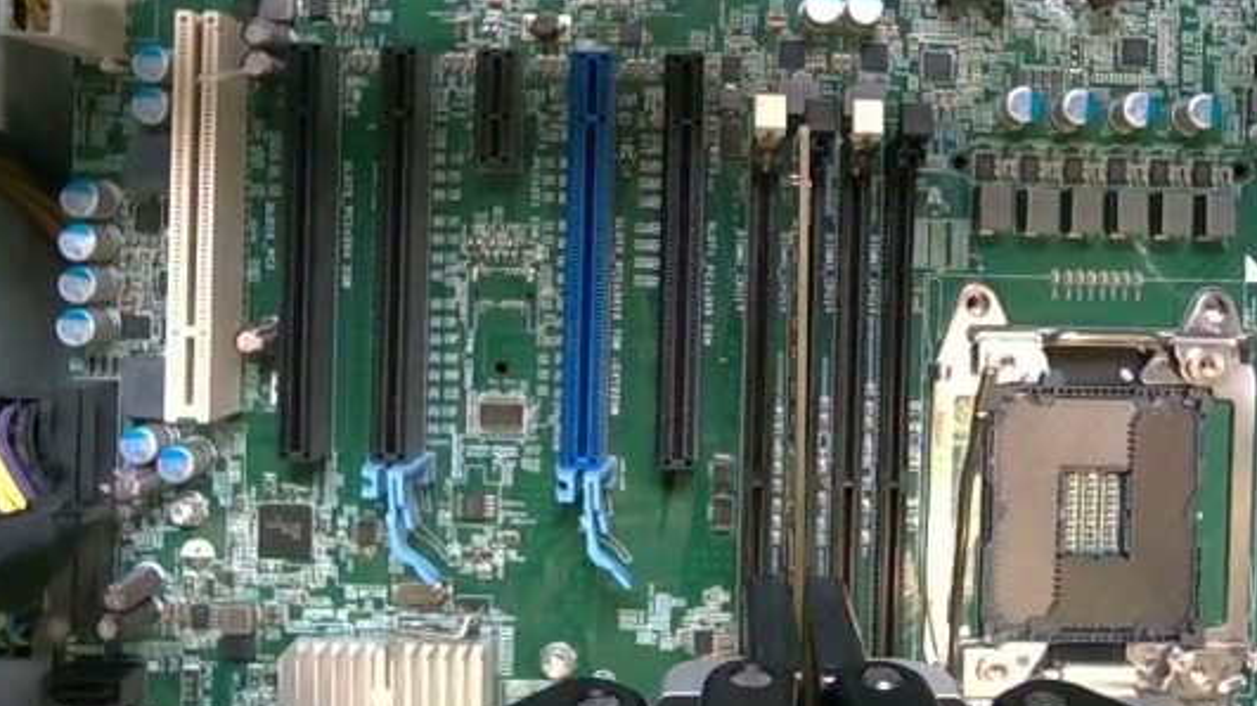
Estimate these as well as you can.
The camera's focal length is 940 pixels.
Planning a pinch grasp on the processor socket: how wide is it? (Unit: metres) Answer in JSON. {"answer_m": 0.048}
